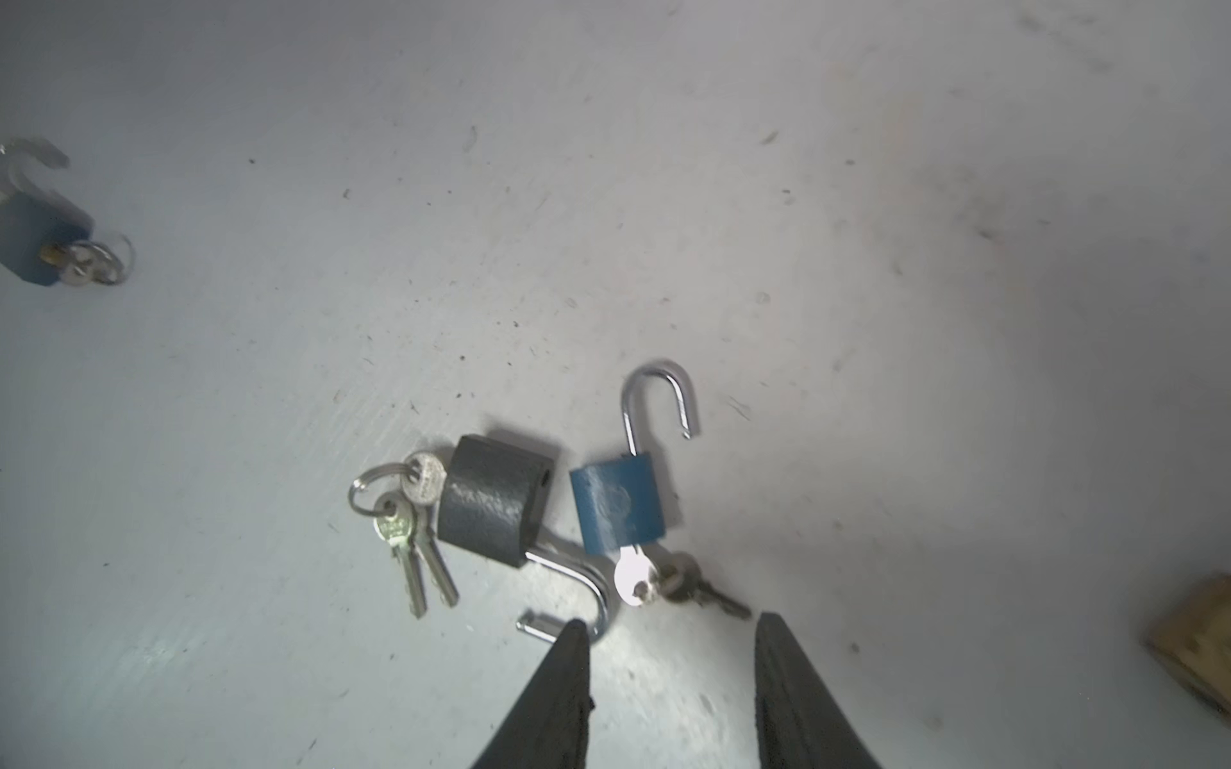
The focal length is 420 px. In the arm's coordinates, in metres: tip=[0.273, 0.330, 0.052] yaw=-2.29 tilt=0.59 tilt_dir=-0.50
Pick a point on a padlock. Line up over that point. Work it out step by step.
Padlock: at (613, 487)
Going straight down, the gripper lands at: (673, 601)
Offset right in the image ≈ -0.016 m
Offset up in the image ≈ 0.032 m
Image right, in the arm's axes = (cos(yaw), sin(yaw)) = (cos(-2.29), sin(-2.29)) = (-0.659, -0.752)
Image up, in the arm's axes = (-sin(yaw), cos(yaw)) = (0.752, -0.659)
Move = offset right * image right + offset up * image up = -0.016 * (-0.659, -0.752) + 0.032 * (0.752, -0.659) = (0.035, -0.009) m
New position = tip + move = (0.273, 0.330) + (0.035, -0.009) = (0.308, 0.321) m
Distance to move = sqrt(0.035^2 + (-0.009)^2) = 0.036 m
Already lined up (within 0.02 m)? 0.036 >= 0.02, so no
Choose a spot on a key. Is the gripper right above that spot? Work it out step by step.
Key: at (425, 537)
Going straight down, the gripper lands at: (673, 601)
Offset right in the image ≈ -0.082 m
Offset up in the image ≈ 0.016 m
Image right, in the arm's axes = (cos(yaw), sin(yaw)) = (cos(-2.29), sin(-2.29)) = (-0.659, -0.752)
Image up, in the arm's axes = (-sin(yaw), cos(yaw)) = (0.752, -0.659)
Move = offset right * image right + offset up * image up = -0.082 * (-0.659, -0.752) + 0.016 * (0.752, -0.659) = (0.066, 0.051) m
New position = tip + move = (0.273, 0.330) + (0.066, 0.051) = (0.339, 0.381) m
Distance to move = sqrt(0.066^2 + 0.051^2) = 0.083 m
Lined up (within 0.02 m)? 0.083 >= 0.02, so no
